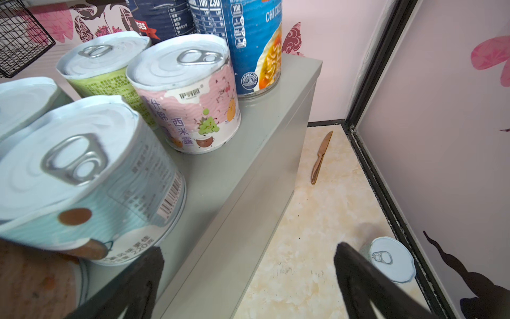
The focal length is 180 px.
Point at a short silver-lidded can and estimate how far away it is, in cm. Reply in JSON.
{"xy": [179, 74], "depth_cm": 12.0}
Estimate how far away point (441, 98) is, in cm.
36.0
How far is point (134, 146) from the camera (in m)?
0.08
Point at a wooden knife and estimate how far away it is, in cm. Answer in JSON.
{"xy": [324, 143], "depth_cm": 59.0}
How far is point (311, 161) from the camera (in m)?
0.56
